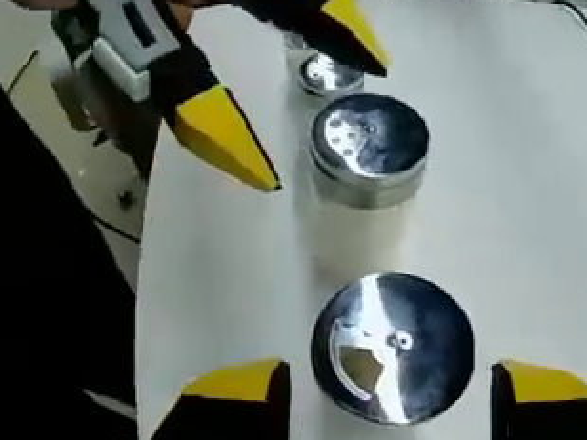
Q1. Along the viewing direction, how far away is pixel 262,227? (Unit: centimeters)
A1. 28.5

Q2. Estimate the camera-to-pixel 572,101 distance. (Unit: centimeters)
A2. 32.7

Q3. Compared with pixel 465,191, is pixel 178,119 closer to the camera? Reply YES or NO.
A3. YES

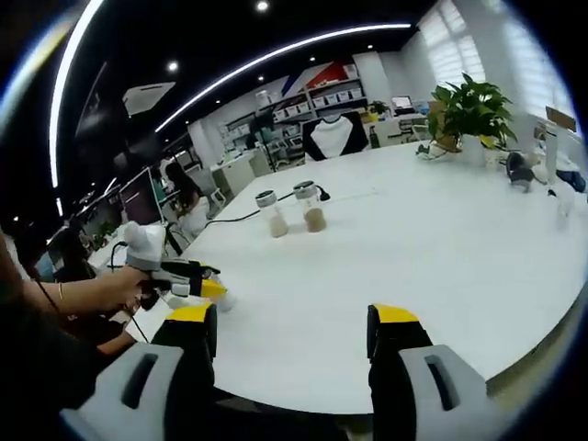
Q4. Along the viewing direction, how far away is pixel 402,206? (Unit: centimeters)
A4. 45.3

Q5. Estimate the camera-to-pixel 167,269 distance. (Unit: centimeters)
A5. 29.2

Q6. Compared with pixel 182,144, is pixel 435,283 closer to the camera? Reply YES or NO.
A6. YES

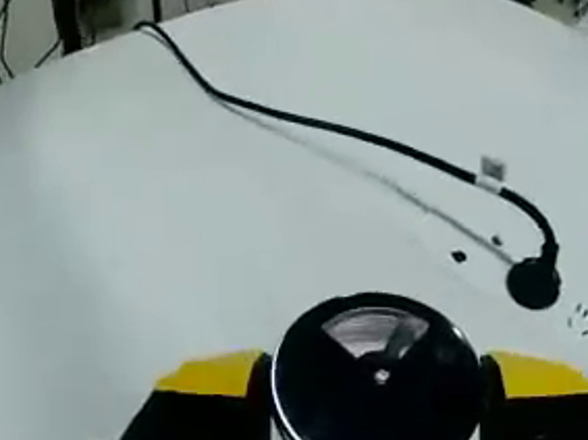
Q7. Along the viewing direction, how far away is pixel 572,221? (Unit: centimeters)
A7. 29.3

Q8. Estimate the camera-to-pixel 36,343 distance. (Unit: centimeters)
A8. 22.7

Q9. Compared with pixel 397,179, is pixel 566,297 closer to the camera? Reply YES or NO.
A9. YES

